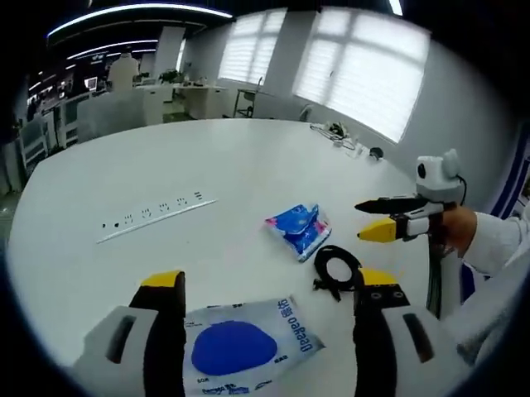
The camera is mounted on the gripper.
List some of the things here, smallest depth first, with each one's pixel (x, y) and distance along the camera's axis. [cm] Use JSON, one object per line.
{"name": "black coiled cable", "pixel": [325, 253], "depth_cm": 32.1}
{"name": "white and blue package", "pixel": [304, 228], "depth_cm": 34.4}
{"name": "green potted plant", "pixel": [174, 76], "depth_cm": 227.5}

